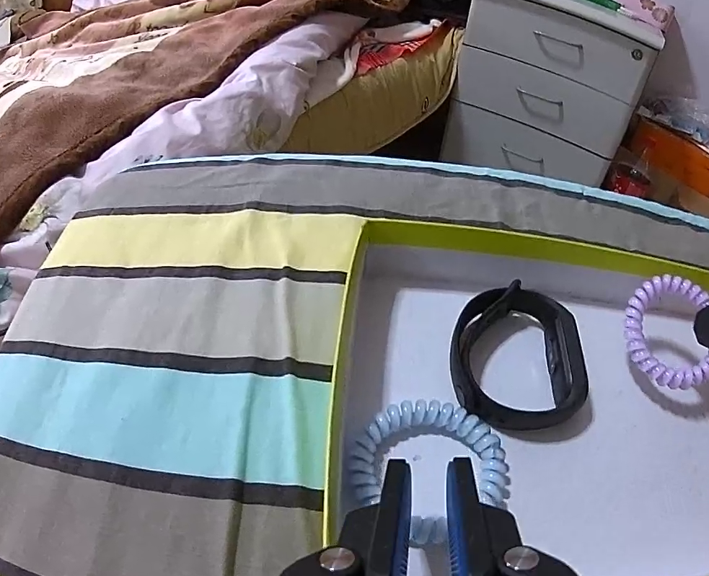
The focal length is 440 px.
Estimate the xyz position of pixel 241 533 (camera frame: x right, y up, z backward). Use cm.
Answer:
(-4.1, -8.0, -13.0)

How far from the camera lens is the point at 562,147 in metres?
0.865

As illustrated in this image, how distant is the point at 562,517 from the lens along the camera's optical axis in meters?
0.131

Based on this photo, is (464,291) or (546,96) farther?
(546,96)

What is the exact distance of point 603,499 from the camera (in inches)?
5.28

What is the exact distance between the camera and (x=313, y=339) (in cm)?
18.6

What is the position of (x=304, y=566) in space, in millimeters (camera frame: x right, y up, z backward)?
(-11, -50, -70)

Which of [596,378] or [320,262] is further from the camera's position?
[320,262]

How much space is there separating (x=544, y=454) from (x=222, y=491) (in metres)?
0.121

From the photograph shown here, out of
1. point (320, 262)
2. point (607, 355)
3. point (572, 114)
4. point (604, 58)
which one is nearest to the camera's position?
point (607, 355)

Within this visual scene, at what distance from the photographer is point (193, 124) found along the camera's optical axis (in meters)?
0.444

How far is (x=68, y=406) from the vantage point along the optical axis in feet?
0.526

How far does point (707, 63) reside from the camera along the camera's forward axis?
2.737ft

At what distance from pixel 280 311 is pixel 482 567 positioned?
146mm

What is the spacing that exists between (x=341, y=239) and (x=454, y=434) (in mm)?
118

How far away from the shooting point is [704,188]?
0.872m

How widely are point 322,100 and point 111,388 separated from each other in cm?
60.5

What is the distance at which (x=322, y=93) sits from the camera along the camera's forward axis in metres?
0.663

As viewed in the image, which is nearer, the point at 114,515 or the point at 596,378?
the point at 114,515

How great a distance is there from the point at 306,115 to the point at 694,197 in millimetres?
965

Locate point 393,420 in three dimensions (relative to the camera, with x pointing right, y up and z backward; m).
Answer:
(0.013, -0.047, -0.152)

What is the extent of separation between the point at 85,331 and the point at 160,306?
0.042m

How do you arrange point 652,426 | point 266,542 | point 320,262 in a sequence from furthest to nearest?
point 320,262 → point 652,426 → point 266,542
